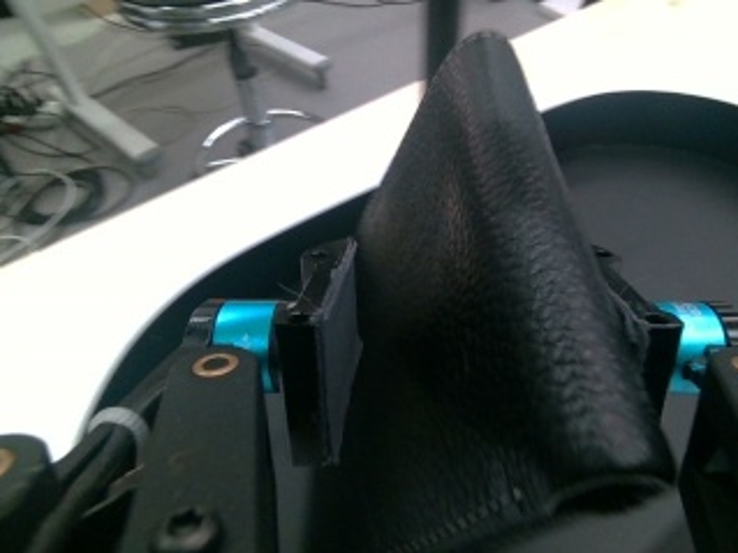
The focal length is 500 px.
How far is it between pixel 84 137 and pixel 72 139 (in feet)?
0.09

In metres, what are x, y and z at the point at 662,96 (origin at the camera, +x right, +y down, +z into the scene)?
(0.139, -0.086, 0.225)

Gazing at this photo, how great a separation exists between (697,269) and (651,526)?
110mm

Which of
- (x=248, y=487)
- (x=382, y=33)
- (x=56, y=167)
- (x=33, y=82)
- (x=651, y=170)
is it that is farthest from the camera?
(x=382, y=33)

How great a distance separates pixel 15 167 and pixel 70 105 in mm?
226

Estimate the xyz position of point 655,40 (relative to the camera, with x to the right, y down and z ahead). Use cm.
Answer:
(19.3, -15.9, 32.1)

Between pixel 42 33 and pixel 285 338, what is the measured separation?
1.58 meters

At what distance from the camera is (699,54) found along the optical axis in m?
0.31

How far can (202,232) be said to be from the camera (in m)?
0.24

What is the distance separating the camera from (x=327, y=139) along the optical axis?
0.30 meters

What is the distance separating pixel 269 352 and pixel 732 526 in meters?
0.07

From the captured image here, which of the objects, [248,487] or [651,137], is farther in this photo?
[651,137]

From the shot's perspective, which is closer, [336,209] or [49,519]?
[49,519]

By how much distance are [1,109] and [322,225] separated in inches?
65.64

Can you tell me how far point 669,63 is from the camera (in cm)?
30.0

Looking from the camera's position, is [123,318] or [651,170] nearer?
[123,318]

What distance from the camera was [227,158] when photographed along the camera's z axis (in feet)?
4.17

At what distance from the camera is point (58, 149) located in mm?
1389

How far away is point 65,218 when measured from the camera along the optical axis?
121.0cm

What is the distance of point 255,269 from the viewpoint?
0.18 m

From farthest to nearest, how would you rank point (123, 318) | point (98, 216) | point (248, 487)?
point (98, 216) → point (123, 318) → point (248, 487)

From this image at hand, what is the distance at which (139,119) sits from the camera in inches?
58.24

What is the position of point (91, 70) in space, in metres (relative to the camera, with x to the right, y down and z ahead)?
(-0.887, -0.663, 1.687)
